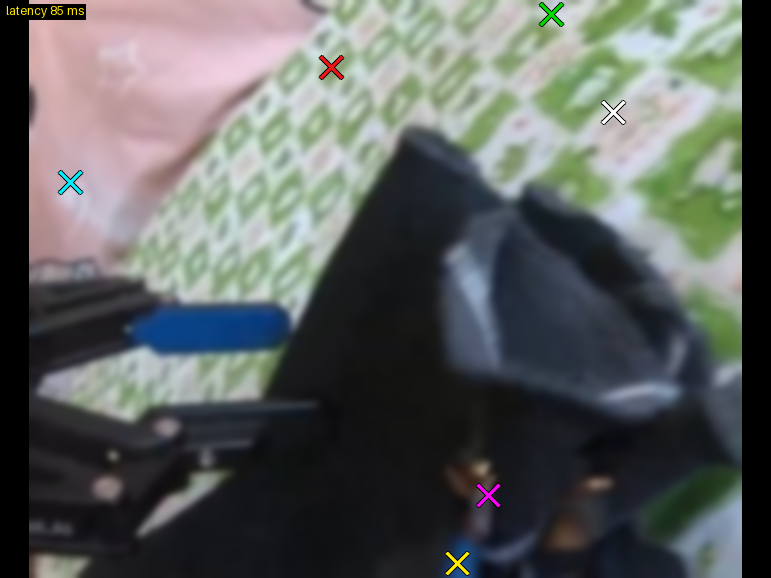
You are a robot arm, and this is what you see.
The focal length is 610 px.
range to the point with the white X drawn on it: 20.9cm
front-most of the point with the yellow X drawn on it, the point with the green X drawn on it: the point with the yellow X drawn on it
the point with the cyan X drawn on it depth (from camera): 66.5cm
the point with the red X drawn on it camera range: 54.1cm
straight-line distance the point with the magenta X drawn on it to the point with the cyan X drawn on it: 71.7cm
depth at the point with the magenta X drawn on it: 9.9cm
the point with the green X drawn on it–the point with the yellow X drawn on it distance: 30.8cm
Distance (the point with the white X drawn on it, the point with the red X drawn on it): 38.5cm
